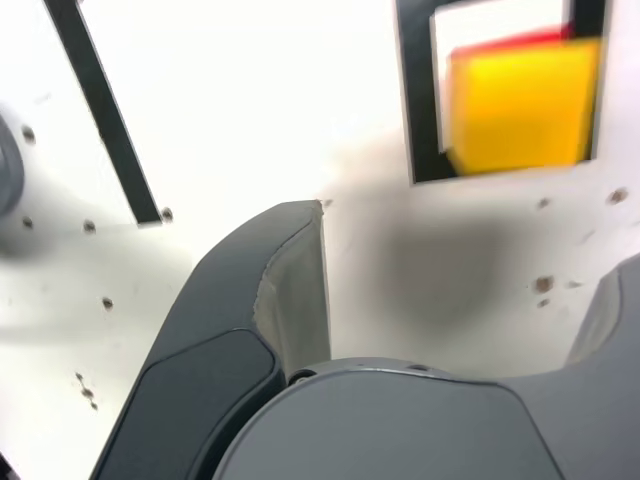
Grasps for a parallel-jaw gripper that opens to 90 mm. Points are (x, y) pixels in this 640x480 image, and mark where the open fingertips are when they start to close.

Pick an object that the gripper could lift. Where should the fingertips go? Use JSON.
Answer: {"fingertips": [[508, 176], [513, 16]]}

